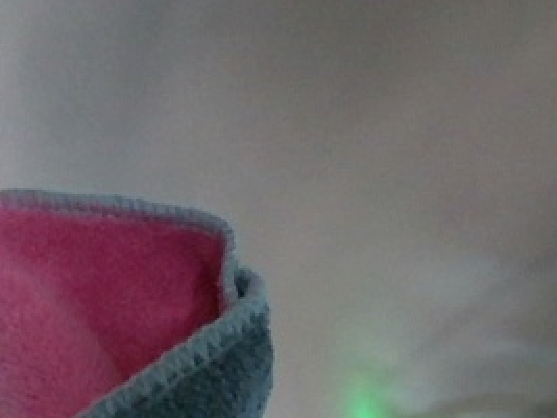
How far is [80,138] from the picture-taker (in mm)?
523

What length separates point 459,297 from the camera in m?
0.697

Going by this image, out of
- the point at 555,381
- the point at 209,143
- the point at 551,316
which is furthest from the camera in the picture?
the point at 555,381

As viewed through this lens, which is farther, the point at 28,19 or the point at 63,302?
the point at 28,19

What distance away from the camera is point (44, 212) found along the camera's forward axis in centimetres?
17.3

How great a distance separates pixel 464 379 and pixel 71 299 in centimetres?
69.0

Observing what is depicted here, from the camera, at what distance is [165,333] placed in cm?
16.5

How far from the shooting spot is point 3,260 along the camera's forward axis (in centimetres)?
16.7

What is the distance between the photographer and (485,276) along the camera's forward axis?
0.679 metres

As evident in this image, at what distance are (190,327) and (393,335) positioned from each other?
58.7 centimetres

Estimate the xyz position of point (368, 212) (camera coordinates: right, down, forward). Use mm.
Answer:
(62, 3, 604)

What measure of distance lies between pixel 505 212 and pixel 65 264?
49.5 cm

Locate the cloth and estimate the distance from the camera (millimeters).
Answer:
(136,412), 123 millimeters

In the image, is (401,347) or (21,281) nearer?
(21,281)

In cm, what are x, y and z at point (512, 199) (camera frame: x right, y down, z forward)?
(16.2, -0.6, 60.9)

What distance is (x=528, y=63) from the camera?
51.5 cm

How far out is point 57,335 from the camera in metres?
0.160

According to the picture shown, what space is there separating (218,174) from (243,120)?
5.0cm
